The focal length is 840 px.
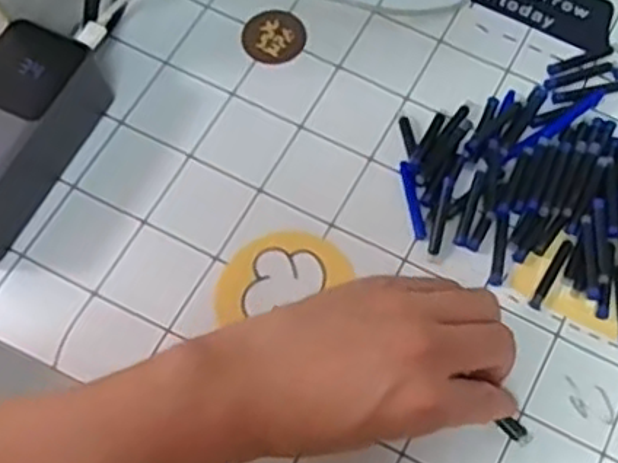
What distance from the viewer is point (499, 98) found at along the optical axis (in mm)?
518

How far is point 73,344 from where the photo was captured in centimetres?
48.1

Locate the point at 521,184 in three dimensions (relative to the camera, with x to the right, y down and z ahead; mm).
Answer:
(127, -28, 485)

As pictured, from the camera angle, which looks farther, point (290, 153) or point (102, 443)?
point (290, 153)

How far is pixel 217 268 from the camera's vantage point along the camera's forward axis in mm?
489

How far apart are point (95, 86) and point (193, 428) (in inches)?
9.23

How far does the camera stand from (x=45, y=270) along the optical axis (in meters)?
0.50

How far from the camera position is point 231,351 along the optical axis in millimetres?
377

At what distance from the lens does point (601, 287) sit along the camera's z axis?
463 mm

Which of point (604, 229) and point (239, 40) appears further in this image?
point (239, 40)

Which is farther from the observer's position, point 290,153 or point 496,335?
point 290,153

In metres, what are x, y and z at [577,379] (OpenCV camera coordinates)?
(0.150, 0.082, 0.451)

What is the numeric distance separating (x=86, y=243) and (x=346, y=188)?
0.499ft

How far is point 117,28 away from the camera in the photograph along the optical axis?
0.55 meters

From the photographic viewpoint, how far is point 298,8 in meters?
0.56

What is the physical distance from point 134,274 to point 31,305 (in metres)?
0.06

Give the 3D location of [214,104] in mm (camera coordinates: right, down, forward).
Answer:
(-55, -79, 534)

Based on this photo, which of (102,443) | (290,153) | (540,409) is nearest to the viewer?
(102,443)

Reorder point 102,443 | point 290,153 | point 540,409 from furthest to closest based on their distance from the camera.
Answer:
1. point 290,153
2. point 540,409
3. point 102,443

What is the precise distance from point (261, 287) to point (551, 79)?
225 mm

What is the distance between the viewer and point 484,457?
43.9 cm

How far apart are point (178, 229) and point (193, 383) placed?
0.486 feet

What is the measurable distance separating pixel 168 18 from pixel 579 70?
26.7 cm
